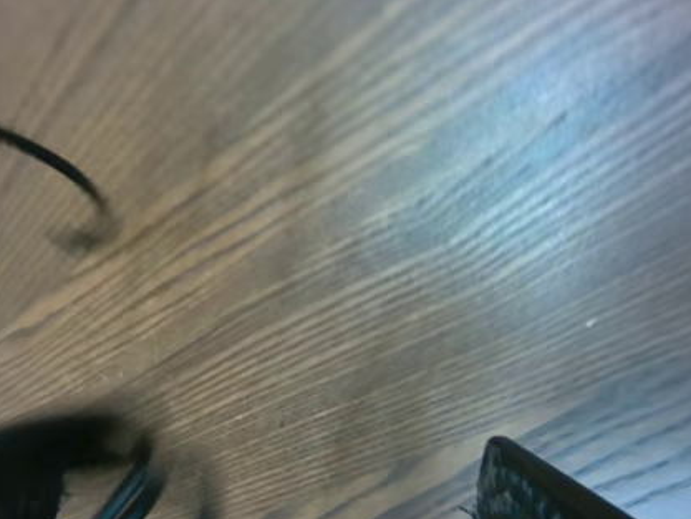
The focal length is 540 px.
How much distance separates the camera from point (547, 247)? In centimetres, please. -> I'd say 20.2 centimetres.
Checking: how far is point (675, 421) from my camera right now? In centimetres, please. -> Estimated at 19.1 centimetres.
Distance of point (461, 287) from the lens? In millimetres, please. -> I'd say 214 millimetres.
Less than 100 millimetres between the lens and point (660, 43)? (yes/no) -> No
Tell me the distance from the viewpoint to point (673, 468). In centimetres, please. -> I'd estimate 19.2 centimetres.
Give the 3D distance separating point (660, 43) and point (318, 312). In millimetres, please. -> Estimated: 154 millimetres.
